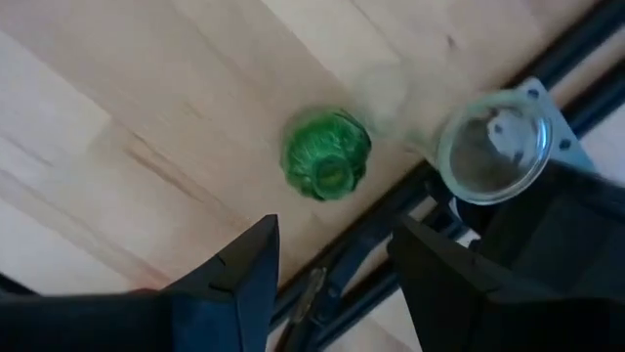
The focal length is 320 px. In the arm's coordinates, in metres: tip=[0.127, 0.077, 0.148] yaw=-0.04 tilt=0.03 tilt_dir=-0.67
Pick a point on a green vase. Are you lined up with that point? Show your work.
Green vase: pixel (327, 155)
Spot straight below the gripper: (325, 148)
Offset right in the image ≈ 0.001 m
Offset up in the image ≈ -0.005 m
Image right, in the arm's axes = (cos(yaw), sin(yaw)) = (cos(-0.04), sin(-0.04)) = (0.999, -0.040)
Image up, in the arm's axes = (-sin(yaw), cos(yaw)) = (0.040, 0.999)
Move = offset right × image right + offset up × image up = 0.001 × (0.999, -0.040) + (-0.005) × (0.040, 0.999) = (0.001, -0.005) m
New position = tip + move = (0.127, 0.077) + (0.001, -0.005) = (0.128, 0.072) m
Length of the move = √(0.001² + (-0.005)²) = 0.005 m
Lined up (within 0.02 m)? 0.005 < 0.02, so yes
